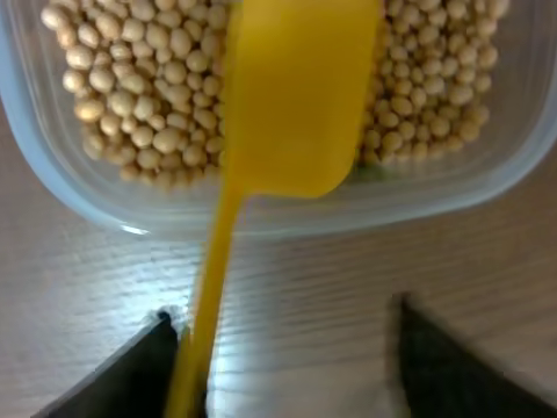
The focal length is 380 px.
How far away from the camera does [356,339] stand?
0.211 meters

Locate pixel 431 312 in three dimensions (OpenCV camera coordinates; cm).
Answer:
(8.7, 5.9, 21.3)

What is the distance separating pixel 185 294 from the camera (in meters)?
0.190

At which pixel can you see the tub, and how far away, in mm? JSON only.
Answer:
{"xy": [8, 94], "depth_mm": 91}

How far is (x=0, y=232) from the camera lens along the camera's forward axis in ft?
0.556

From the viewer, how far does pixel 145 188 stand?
114mm

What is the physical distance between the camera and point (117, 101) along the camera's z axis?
108 mm

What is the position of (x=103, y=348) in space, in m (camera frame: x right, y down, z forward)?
(-0.089, 0.071, 0.191)

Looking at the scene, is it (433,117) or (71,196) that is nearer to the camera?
(71,196)

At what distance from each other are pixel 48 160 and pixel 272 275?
122mm

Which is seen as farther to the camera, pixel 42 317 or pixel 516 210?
pixel 516 210

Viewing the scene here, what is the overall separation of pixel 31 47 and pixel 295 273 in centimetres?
14.4

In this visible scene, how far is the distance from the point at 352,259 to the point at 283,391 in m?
0.087

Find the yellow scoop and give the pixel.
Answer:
(293, 105)

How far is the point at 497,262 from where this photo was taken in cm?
21.1

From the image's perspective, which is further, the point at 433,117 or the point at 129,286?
the point at 129,286

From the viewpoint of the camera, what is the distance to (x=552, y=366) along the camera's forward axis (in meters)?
0.236

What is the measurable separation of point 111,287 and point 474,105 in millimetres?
176

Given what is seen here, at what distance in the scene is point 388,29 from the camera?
126mm
